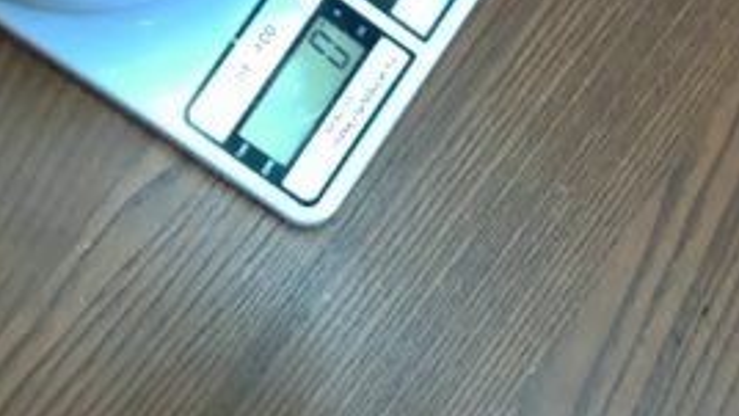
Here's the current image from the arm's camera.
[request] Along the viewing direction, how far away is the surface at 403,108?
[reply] ~34.0cm.
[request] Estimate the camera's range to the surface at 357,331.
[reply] ~32.5cm.
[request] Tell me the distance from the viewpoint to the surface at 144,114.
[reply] ~30.7cm.
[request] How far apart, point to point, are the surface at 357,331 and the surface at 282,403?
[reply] ~3.7cm.
